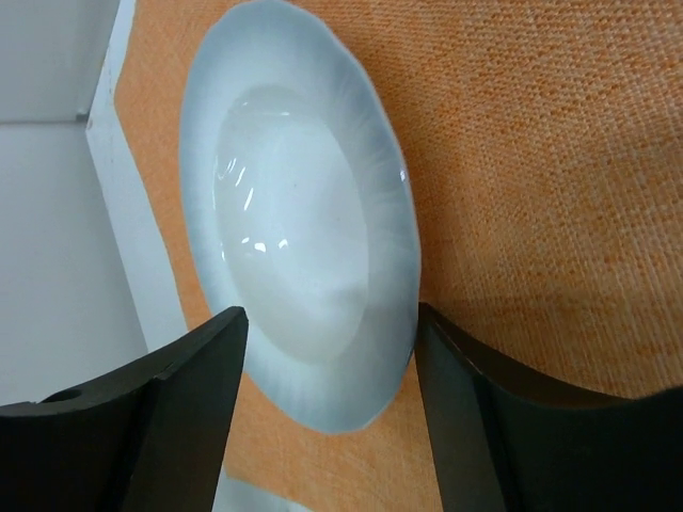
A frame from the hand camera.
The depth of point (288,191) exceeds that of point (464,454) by 12.3 cm.
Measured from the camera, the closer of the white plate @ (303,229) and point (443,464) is point (443,464).
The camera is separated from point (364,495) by 21.9 cm.
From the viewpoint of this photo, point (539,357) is 12.4 cm away.
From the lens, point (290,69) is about 15.1 cm away.
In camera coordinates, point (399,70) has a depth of 14.4 cm.
